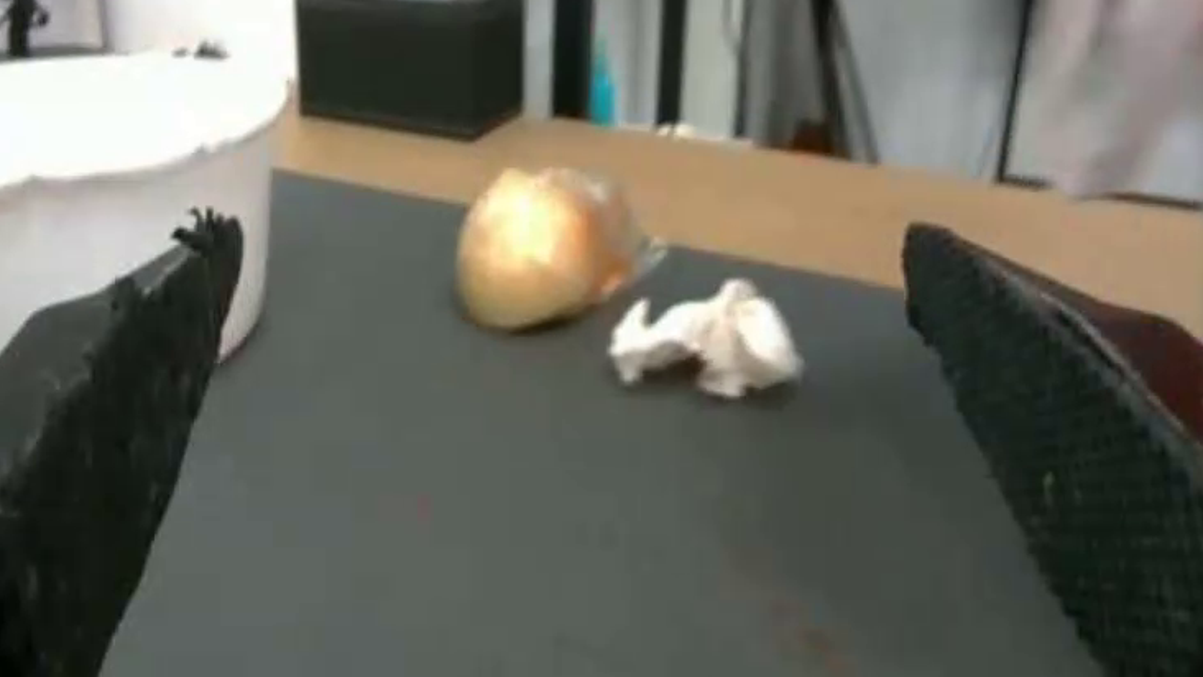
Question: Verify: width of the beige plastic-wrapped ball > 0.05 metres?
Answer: yes

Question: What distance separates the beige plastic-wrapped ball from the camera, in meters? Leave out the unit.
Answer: 0.421

